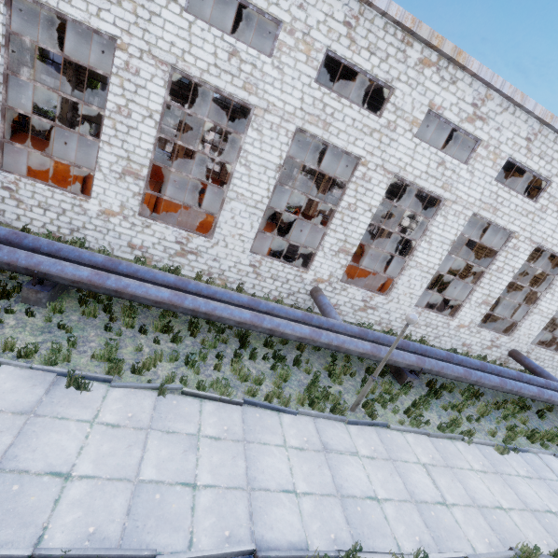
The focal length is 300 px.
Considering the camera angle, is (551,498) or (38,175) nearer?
(551,498)

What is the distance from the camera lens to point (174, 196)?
1427 centimetres

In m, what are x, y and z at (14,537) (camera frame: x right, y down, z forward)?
(-3.45, 3.37, 3.79)

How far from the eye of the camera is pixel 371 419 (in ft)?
28.8

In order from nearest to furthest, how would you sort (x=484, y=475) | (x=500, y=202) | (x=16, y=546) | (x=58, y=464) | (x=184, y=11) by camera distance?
1. (x=16, y=546)
2. (x=58, y=464)
3. (x=484, y=475)
4. (x=184, y=11)
5. (x=500, y=202)

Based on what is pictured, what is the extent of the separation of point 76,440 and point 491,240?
103 ft

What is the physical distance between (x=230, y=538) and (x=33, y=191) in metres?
12.1

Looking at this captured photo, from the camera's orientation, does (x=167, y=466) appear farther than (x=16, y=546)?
Yes

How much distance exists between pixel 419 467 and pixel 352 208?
30.6 feet

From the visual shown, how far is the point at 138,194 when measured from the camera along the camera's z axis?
11.0 metres

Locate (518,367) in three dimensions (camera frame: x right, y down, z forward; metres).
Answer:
(15.05, 5.58, 18.84)

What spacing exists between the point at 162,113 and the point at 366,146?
24.7 ft

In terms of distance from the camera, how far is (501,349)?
58.7ft

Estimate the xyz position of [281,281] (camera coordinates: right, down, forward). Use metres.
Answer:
(0.10, 0.12, 13.50)

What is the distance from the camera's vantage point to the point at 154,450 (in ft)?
18.0

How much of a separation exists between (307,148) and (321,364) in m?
22.9

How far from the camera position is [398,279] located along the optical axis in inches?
576

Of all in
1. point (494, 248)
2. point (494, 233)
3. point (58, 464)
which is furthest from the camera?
point (494, 233)

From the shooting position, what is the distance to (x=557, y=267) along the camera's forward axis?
674 inches

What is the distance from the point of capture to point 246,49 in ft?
32.3

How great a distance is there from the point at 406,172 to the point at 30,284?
1334 centimetres

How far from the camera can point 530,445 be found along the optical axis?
11042mm

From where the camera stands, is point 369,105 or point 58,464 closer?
point 58,464
